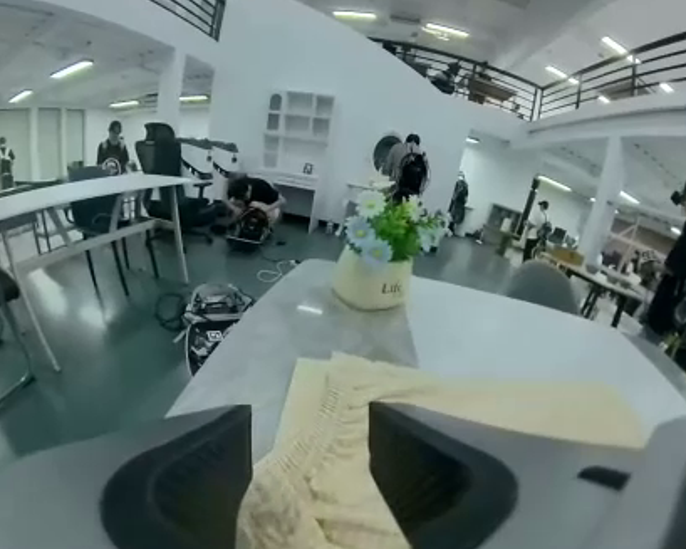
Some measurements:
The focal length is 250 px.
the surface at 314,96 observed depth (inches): 125.1
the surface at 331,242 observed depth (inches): 128.0
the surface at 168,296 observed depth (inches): 58.5
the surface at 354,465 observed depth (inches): 6.3
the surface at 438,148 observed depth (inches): 136.2
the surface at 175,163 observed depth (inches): 71.2
